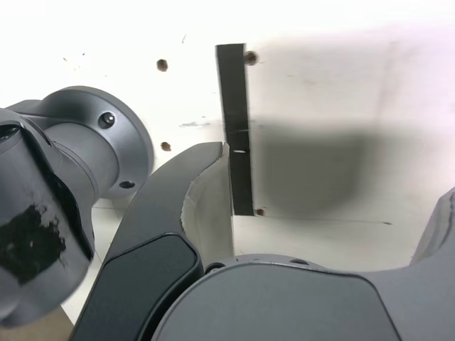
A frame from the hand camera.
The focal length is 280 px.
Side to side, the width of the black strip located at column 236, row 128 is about 18 mm.
